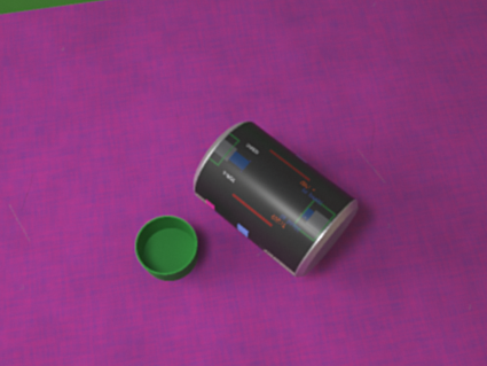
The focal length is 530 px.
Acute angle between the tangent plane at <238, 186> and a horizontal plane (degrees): 34°
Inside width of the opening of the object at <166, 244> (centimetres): 4.6 centimeters
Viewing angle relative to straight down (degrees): 25°
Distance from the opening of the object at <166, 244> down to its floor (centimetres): 2.3 centimeters
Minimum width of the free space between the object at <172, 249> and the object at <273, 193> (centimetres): 2.1 centimeters
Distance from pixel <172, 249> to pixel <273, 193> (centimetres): 10.8 centimeters
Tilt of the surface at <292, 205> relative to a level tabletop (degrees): 14°
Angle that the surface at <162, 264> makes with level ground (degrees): 0°
